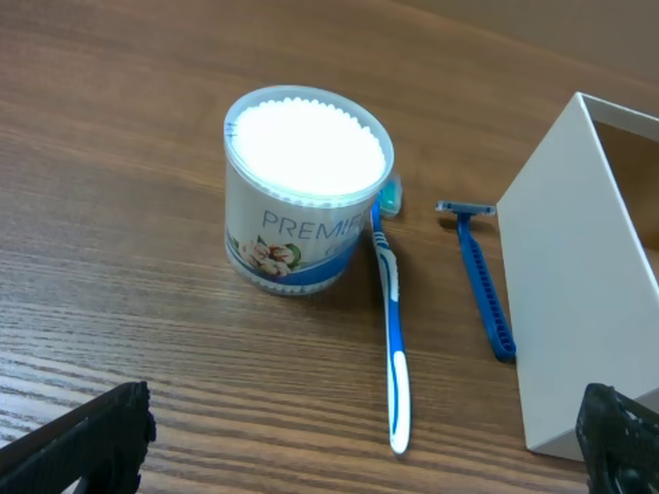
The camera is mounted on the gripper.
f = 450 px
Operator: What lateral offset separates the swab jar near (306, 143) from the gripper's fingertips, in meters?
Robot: Left 0.028 m
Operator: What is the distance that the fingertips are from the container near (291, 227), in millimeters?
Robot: 119 mm
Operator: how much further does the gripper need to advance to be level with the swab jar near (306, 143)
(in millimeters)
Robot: 139 mm
